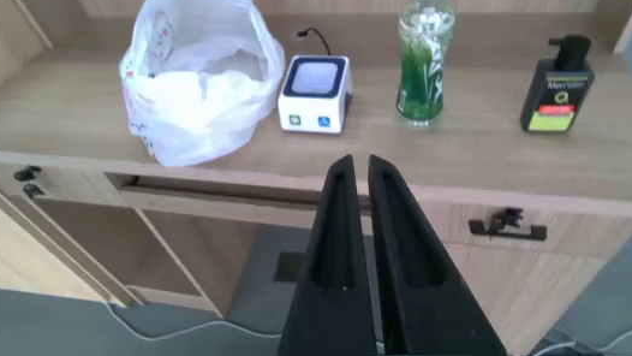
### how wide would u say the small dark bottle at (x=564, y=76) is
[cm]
7.2 centimetres

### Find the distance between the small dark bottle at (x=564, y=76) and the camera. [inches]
20.3 inches

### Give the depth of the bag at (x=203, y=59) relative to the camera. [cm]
75.8 centimetres

